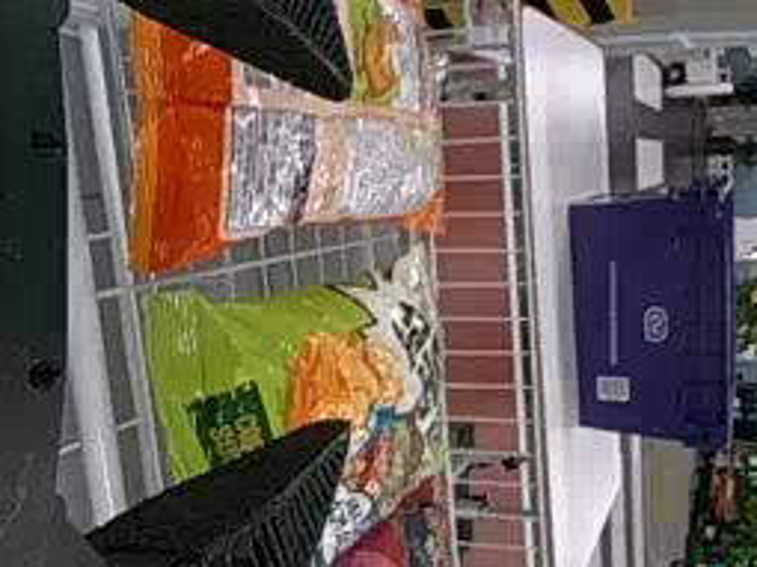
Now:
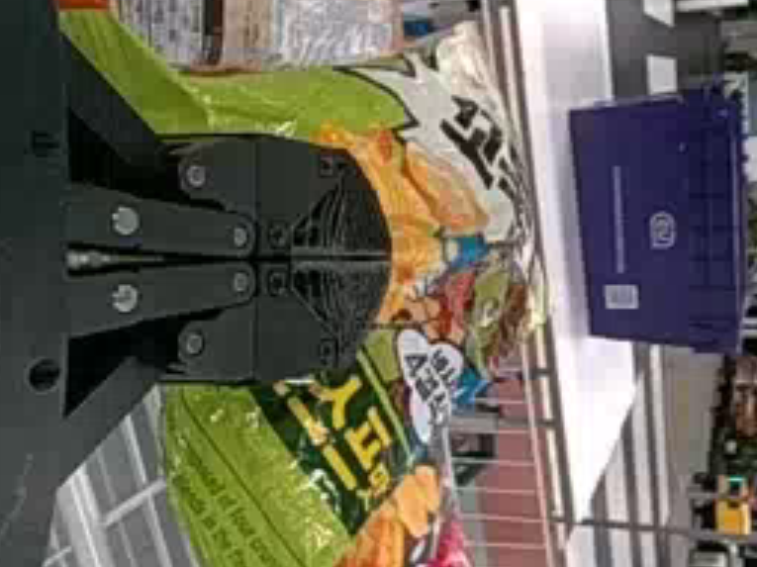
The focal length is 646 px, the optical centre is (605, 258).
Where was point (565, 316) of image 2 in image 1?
[557, 405]
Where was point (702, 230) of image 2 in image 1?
[694, 325]
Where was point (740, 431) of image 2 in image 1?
[719, 517]
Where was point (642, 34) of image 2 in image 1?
[631, 117]
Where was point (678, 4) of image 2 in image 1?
[666, 90]
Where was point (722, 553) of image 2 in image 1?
out of view
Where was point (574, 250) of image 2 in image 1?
[568, 340]
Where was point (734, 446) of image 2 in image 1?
[713, 532]
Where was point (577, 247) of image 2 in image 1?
[571, 337]
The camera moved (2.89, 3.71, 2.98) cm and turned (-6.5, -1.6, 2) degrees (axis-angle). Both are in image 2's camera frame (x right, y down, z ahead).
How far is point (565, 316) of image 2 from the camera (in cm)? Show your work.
In image 1: (557, 405)
Lens distortion: small
Without the rotation = (557, 405) rotated by (6.5, 1.6, -2) degrees = (580, 331)
Disparity in x = 580 − 565 = 15 px
Pixels from centre = 580 − 605 = -25 px
Depth = (focal length × move right − pixels from centre × move ahead) / disparity = (646 × 2.89 − (-25) × 2.98) / 15 = (1866.94 − (-74.5)) / 15 = 1941.44 / 15 = 129.4 cm
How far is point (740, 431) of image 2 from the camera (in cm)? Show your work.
In image 1: (719, 517)
Lens distortion: small
Without the rotation = (719, 517) rotated by (6.5, 1.6, -2) degrees = (741, 432)
Disparity in x = 741 − 740 = 1 px, too small to triangulate
Estimated depth ≈ 894.6 cm
